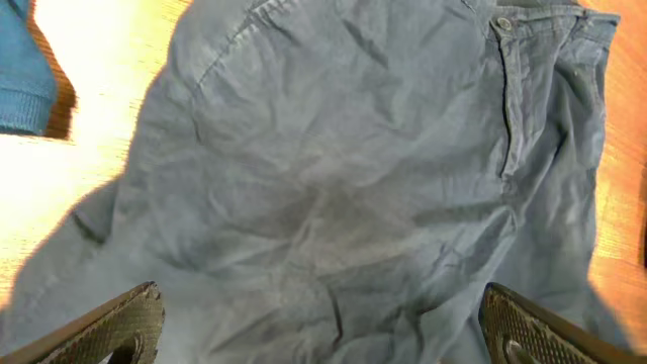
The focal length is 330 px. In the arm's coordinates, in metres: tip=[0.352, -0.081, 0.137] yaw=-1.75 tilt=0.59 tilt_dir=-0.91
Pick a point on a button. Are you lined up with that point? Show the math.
Button: at (503, 23)
Where the gripper would land: (235, 225)
Gap right in the picture ≈ 0.265 m
Gap up in the picture ≈ 0.192 m
Picture right, in the arm's axes = (cos(yaw), sin(yaw)) = (cos(-1.75), sin(-1.75)) = (-0.178, -0.984)
Picture up, in the arm's axes = (-sin(yaw), cos(yaw)) = (0.984, -0.178)
Move = gap right · picture right + gap up · picture up = 0.265 · (-0.178, -0.984) + 0.192 · (0.984, -0.178) = (0.142, -0.295) m
Target = tip + move = (0.352, -0.081) + (0.142, -0.295) = (0.494, -0.376) m
Distance to move = √(0.142² + (-0.295)²) = 0.327 m
Lined up (within 0.02 m)? 0.327 ≥ 0.02, so no
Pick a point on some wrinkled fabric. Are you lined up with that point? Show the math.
Wrinkled fabric: at (358, 178)
Where the gripper would land: (235, 225)
Gap right in the picture ≈ 0.100 m
Gap up in the picture ≈ 0.033 m
Picture right, in the arm's axes = (cos(yaw), sin(yaw)) = (cos(-1.75), sin(-1.75)) = (-0.178, -0.984)
Picture up, in the arm's axes = (-sin(yaw), cos(yaw)) = (0.984, -0.178)
Move = gap right · picture right + gap up · picture up = 0.100 · (-0.178, -0.984) + 0.033 · (0.984, -0.178) = (0.015, -0.104) m
Target = tip + move = (0.352, -0.081) + (0.015, -0.104) = (0.367, -0.185) m
Distance to move = √(0.015² + (-0.104)²) = 0.105 m
Lined up (within 0.02 m)? 0.105 ≥ 0.02, so no
